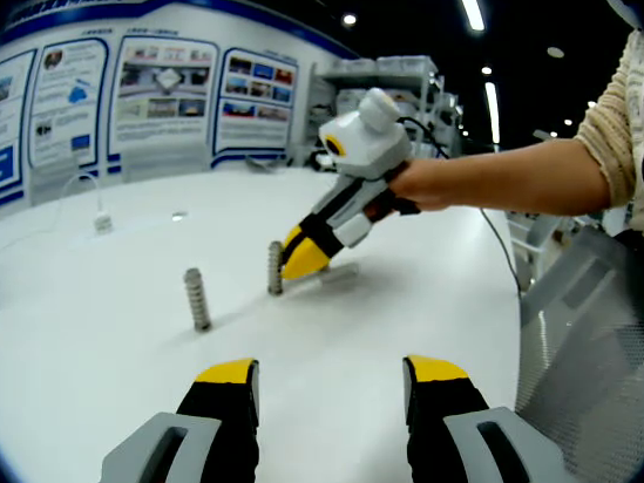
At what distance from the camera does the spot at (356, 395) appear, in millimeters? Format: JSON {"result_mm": 150}
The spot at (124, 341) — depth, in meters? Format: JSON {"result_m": 0.151}
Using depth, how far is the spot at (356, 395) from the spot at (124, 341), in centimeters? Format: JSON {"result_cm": 19.5}
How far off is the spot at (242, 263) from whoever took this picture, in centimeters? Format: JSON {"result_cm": 31.0}
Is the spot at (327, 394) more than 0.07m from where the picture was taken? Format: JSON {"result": true}
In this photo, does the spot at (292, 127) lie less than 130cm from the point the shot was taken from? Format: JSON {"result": false}
